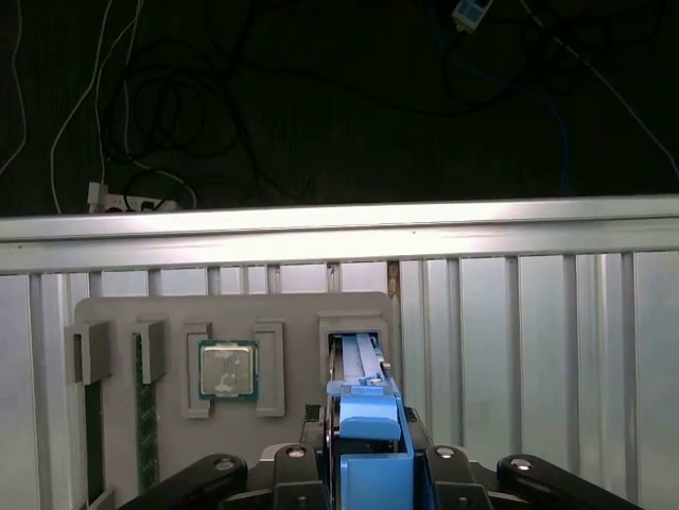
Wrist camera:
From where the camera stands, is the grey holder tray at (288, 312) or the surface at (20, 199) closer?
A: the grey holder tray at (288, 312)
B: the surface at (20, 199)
A
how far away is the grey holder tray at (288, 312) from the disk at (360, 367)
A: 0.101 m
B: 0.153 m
A
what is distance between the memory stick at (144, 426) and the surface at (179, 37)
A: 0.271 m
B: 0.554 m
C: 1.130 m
C
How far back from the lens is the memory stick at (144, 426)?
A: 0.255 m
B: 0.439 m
A
